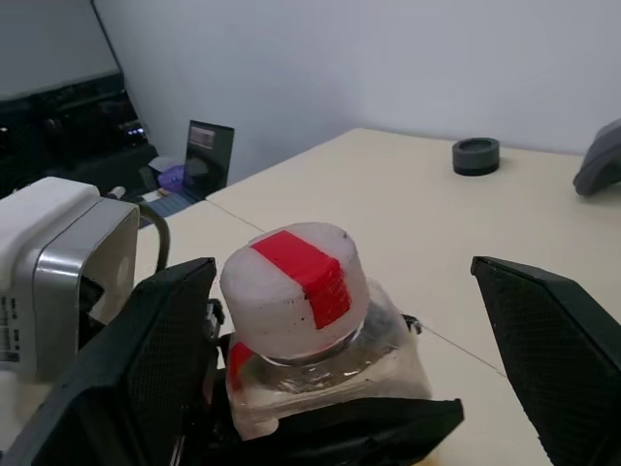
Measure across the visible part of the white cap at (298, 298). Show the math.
Real span ≈ 3.4 cm
Opposite edges: (275, 230), (316, 351)
Apparent span = √((316 − 275)² + (351 − 230)²) = 128 px
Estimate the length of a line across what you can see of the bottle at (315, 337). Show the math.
Real span ≈ 4.8 cm
Opposite edges: (290, 225), (331, 404)
Apparent span = √((331 − 290)² + (404 − 225)²) = 184 px
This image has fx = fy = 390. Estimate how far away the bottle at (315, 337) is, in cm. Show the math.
Distance from the camera = focal length × real span / apparent span = 390 × 4.8 / 184 = 10.2 cm
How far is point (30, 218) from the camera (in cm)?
9.4
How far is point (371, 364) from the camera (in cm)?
10.2
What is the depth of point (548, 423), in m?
0.072
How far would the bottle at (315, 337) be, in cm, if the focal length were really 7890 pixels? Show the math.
Distance from the camera = focal length × real span / apparent span = 7890 × 4.8 / 184 = 205.8 cm
